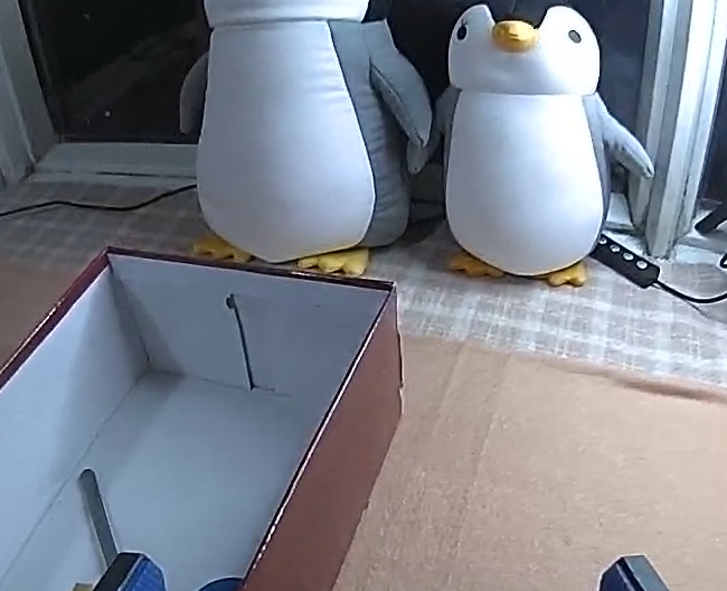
How far is the spot at x=435, y=116 from me, looking through this camera? 50.7 cm.
What's the z-distance of the spot at x=284, y=415 from the camera? 42.7 cm.
Does the camera see the spot at x=309, y=339 at a greater distance than the spot at x=211, y=237? No.
How far apart, point to point, are the spot at x=104, y=228 and the spot at x=690, y=33? 53.6 cm.
The spot at x=104, y=228 is how far from the camera? 63.7 cm.
If you measured from the camera, would the spot at x=304, y=533 or the spot at x=690, y=33 be closer? The spot at x=304, y=533.
Estimate the real-world distance between the spot at x=435, y=116 and the spot at x=309, y=339. 20.9 cm.
